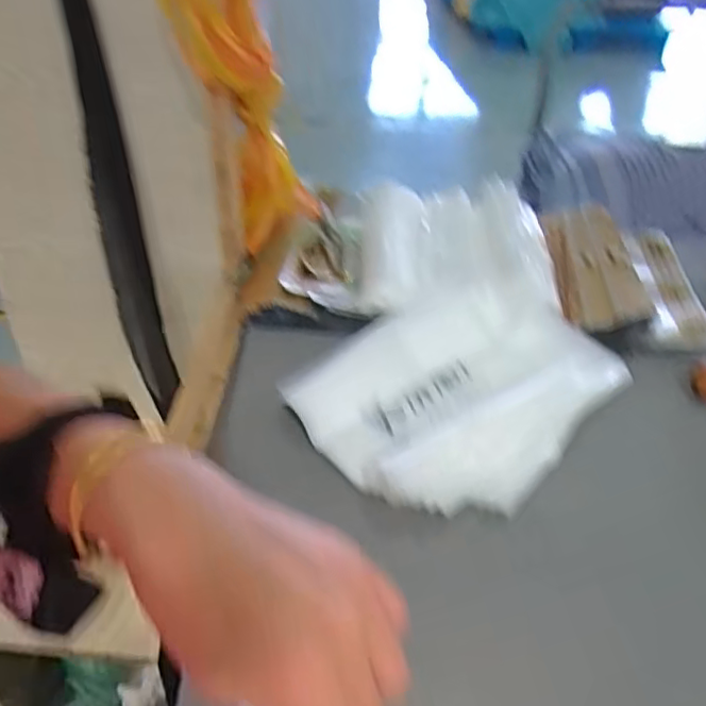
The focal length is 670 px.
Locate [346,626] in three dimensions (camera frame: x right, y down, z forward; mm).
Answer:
(-3, 107, 260)

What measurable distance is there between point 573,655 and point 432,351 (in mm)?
307

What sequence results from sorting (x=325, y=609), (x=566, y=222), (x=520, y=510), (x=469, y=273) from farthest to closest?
(x=566, y=222)
(x=469, y=273)
(x=520, y=510)
(x=325, y=609)

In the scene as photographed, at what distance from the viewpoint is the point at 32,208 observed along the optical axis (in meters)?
0.81

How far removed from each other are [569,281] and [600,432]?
0.23 meters

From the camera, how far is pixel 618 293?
0.74 metres

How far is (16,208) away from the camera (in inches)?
32.15

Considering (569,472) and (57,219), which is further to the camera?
(57,219)

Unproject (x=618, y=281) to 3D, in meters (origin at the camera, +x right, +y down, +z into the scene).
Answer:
(0.304, -0.082, 0.765)

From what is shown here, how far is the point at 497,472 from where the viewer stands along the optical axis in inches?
21.86

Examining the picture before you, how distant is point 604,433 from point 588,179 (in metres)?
0.84

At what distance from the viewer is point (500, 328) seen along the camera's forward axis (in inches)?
27.74

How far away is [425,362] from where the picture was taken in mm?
674

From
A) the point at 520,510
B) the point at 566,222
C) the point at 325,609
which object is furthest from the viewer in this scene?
the point at 566,222

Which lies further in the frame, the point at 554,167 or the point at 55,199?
the point at 554,167

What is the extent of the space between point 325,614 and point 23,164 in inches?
28.13

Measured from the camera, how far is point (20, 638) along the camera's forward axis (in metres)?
0.81

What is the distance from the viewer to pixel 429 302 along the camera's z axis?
2.392ft

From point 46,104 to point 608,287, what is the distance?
646 mm

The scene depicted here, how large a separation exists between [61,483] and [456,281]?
53.5 cm

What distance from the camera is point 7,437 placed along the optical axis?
1.007ft

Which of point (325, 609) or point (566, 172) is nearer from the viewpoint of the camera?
point (325, 609)

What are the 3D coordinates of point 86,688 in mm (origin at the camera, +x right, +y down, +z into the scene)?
(-420, 529, 1052)
